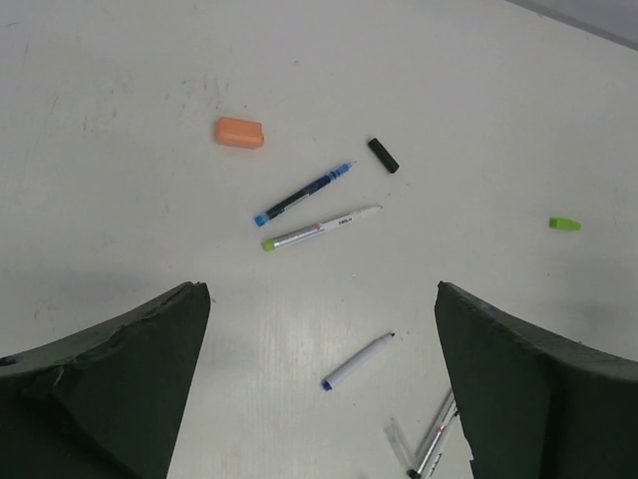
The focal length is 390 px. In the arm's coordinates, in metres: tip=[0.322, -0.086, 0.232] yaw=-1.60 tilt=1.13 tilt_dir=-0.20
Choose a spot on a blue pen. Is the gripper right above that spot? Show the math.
Blue pen: pixel (337, 172)
Spot straight below the gripper: (238, 314)
Gap right in the picture ≈ 0.089 m
Gap up in the picture ≈ 0.142 m
Picture right, in the arm's axes = (cos(yaw), sin(yaw)) = (cos(-1.60), sin(-1.60)) = (-0.029, -1.000)
Picture up, in the arm's axes = (-sin(yaw), cos(yaw)) = (1.000, -0.029)
Move = gap right × picture right + gap up × picture up = 0.089 × (-0.029, -1.000) + 0.142 × (1.000, -0.029) = (0.139, -0.093) m
New position = tip + move = (0.322, -0.086) + (0.139, -0.093) = (0.461, -0.179) m
Length of the move = √(0.139² + (-0.093)²) = 0.167 m
Lined up (within 0.02 m)? 0.167 ≥ 0.02, so no
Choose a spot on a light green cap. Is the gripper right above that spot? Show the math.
Light green cap: pixel (556, 224)
Spot straight below the gripper: (238, 314)
Gap right in the picture ≈ 0.379 m
Gap up in the picture ≈ 0.117 m
Picture right, in the arm's axes = (cos(yaw), sin(yaw)) = (cos(-1.60), sin(-1.60)) = (-0.029, -1.000)
Picture up, in the arm's axes = (-sin(yaw), cos(yaw)) = (1.000, -0.029)
Move = gap right × picture right + gap up × picture up = 0.379 × (-0.029, -1.000) + 0.117 × (1.000, -0.029) = (0.106, -0.382) m
New position = tip + move = (0.322, -0.086) + (0.106, -0.382) = (0.428, -0.468) m
Length of the move = √(0.106² + (-0.382)²) = 0.396 m
Lined up (within 0.02 m)? 0.396 ≥ 0.02, so no
